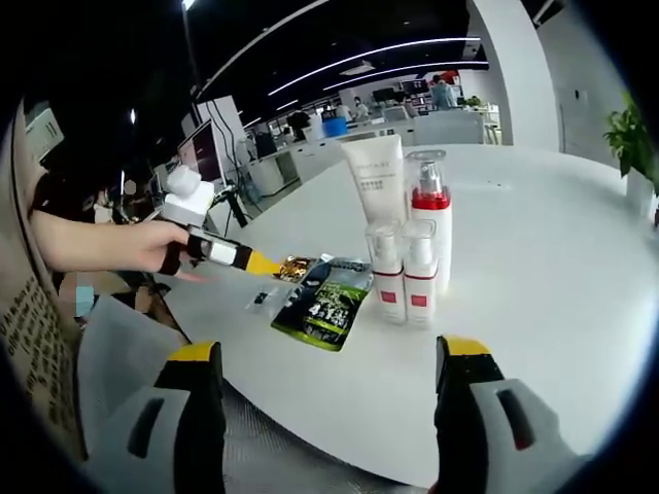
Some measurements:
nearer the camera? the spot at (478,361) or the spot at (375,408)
the spot at (478,361)
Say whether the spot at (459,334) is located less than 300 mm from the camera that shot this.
yes
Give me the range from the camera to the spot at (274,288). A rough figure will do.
approximately 347 mm
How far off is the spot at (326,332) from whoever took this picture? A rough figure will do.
approximately 241 mm
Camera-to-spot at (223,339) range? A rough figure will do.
approximately 276 mm
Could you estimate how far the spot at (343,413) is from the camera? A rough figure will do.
approximately 155 mm
